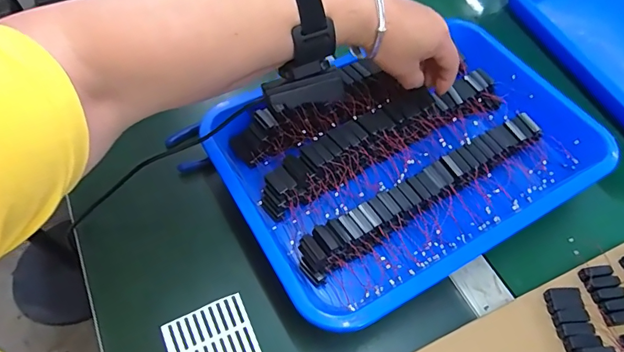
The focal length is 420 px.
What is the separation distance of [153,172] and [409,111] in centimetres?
26.9

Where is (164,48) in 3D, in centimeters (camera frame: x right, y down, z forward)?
(-9.2, -7.9, 27.6)

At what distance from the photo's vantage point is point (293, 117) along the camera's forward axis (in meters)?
0.444

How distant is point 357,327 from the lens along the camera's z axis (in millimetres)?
305

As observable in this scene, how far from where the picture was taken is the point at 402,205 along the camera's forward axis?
1.241 feet

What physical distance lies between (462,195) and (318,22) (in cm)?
21.9

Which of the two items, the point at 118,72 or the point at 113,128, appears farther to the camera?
the point at 113,128

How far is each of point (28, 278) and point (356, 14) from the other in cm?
117.9

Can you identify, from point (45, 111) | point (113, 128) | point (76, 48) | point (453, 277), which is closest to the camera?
point (45, 111)

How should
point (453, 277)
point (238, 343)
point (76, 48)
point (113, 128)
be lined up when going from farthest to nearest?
point (453, 277) → point (238, 343) → point (113, 128) → point (76, 48)

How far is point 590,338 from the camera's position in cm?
31.5

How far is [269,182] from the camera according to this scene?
1.310 feet

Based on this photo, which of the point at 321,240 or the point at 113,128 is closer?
the point at 113,128

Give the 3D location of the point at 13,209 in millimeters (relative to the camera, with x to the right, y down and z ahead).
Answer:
(-154, 18, 225)

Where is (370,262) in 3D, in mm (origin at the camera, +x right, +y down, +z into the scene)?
(54, 78, 367)

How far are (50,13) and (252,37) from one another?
0.119 metres

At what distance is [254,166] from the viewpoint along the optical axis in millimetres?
444

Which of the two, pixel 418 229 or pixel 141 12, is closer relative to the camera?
pixel 141 12

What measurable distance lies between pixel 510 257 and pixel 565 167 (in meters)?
0.129

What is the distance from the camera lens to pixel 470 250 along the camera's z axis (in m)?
0.340

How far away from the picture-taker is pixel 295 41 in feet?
1.057

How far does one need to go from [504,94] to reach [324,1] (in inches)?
9.98

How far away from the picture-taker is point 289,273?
1.085 ft
